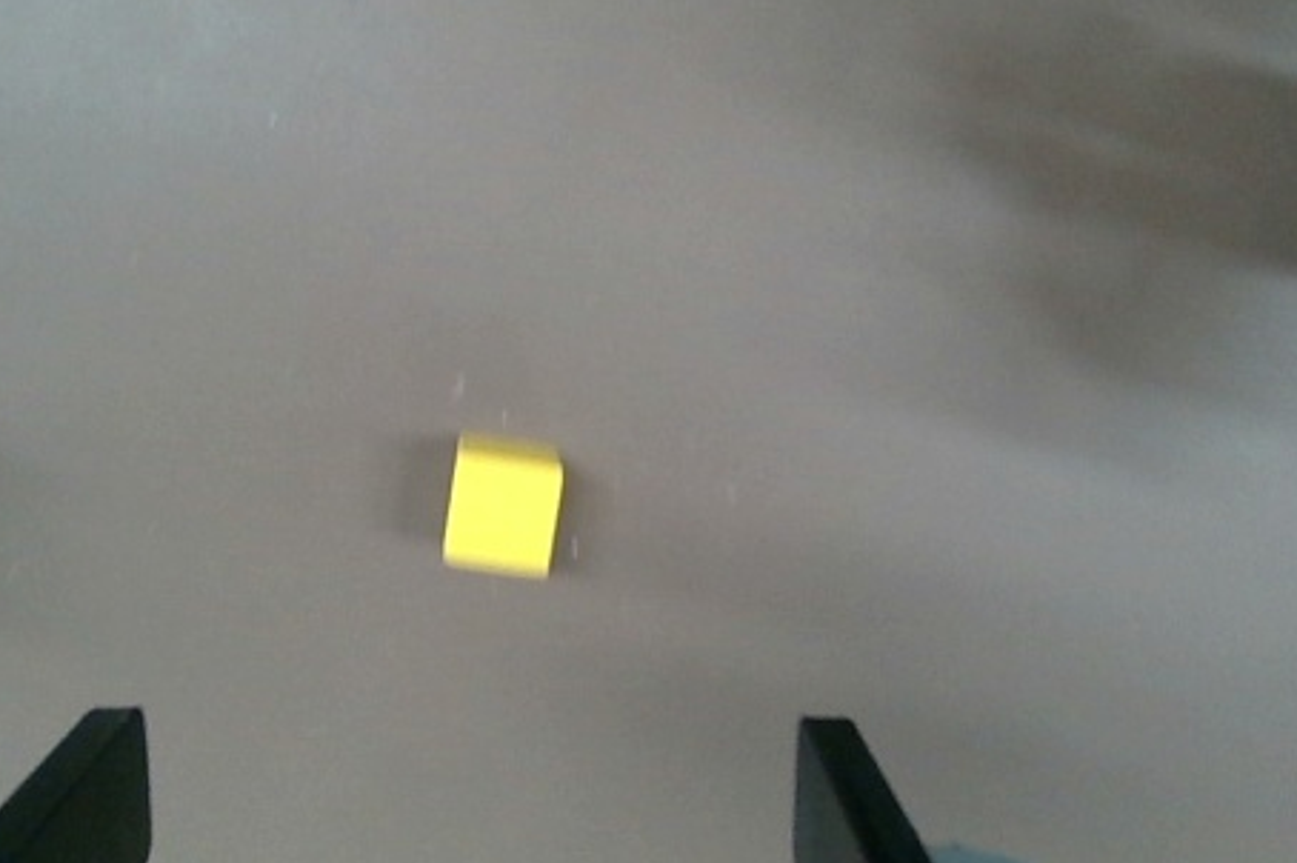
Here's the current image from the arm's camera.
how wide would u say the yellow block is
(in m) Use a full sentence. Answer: The yellow block is roughly 0.049 m across.
